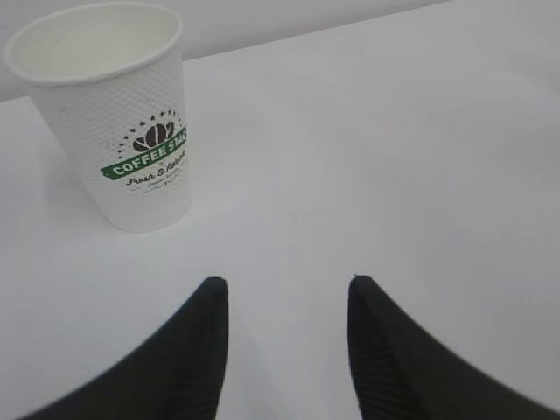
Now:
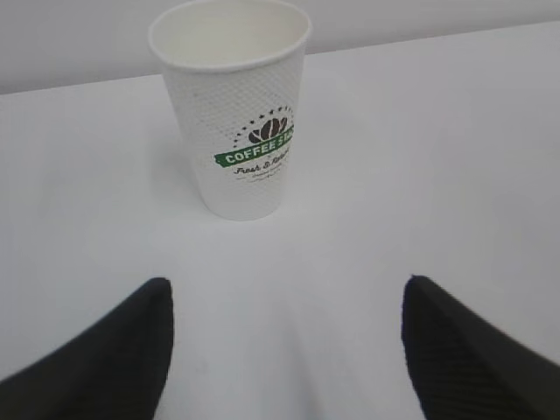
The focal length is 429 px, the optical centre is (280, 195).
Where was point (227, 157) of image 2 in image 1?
[115, 169]
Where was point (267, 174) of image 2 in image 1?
[164, 181]
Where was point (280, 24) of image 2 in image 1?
[154, 27]
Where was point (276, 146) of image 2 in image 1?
[167, 152]
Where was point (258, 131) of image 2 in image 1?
[142, 139]
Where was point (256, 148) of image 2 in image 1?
[145, 156]
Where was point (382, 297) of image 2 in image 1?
[292, 286]
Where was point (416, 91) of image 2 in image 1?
[315, 82]
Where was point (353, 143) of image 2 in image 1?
[257, 140]
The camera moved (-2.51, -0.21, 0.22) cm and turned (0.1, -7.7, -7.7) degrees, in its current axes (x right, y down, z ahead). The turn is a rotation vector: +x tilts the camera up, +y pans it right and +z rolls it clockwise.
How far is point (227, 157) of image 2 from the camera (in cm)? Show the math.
Match in image 1: (115, 169)
Lens distortion: small
With the camera's turn undone = (115, 169) rotated by (-0.1, 7.7, 7.7) degrees = (183, 154)
Shift in x = 183 − 227 = -44 px
Pixels from centre = 183 − 280 = -97 px
Depth = (focal length × move right − pixels from centre × move ahead) ÷ shift = (429 × (-2.51) − (-97) × 0.22) ÷ (-44) = (-1076.79 − (-21.34)) ÷ (-44) = -1055.45 ÷ (-44) = 24.0 cm
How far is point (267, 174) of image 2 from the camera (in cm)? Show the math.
Match in image 1: (164, 181)
Lens distortion: small
With the camera's turn undone = (164, 181) rotated by (-0.1, 7.7, 7.7) degrees = (227, 171)
Shift in x = 227 − 267 = -40 px
Pixels from centre = 227 − 280 = -53 px
Depth = (focal length × move right − pixels from centre × move ahead) ÷ shift = (429 × (-2.51) − (-53) × 0.22) ÷ (-40) = (-1076.79 − (-11.66)) ÷ (-40) = -1065.13 ÷ (-40) = 26.6 cm
